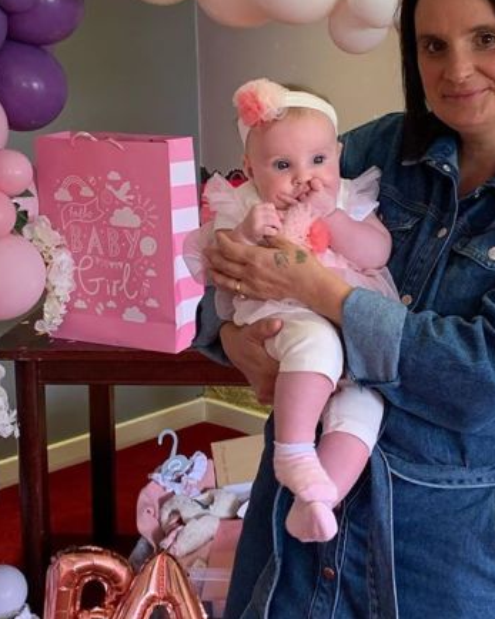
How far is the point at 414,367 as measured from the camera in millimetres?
1194

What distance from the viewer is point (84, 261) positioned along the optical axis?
8.38 feet

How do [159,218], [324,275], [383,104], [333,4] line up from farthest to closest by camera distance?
[383,104], [159,218], [333,4], [324,275]

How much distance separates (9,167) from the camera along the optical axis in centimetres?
216

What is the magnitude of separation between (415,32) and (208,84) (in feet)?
8.81

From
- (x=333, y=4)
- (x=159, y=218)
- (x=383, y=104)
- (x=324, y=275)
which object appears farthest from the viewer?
(x=383, y=104)

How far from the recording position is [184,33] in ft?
12.8

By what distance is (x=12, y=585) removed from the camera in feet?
8.05

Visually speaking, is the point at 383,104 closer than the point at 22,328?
No

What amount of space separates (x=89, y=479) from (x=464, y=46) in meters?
2.76

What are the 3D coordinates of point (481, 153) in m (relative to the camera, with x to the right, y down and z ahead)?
(0.29, -0.19, 1.32)

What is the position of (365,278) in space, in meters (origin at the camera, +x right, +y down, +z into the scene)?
(0.15, -0.04, 1.35)

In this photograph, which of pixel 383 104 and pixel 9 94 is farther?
pixel 383 104

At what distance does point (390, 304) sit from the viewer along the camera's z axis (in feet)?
3.99

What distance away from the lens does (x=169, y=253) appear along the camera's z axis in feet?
7.98

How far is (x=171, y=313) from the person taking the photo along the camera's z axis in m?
2.45

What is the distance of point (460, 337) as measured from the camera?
1175 millimetres

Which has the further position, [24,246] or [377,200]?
[24,246]

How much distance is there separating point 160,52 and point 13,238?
5.85 feet

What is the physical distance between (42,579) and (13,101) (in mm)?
1119

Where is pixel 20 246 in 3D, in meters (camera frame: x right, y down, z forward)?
(-0.46, -0.13, 2.22)

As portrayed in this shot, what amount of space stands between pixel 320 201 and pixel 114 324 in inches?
50.2

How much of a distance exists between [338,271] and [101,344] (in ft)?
4.32
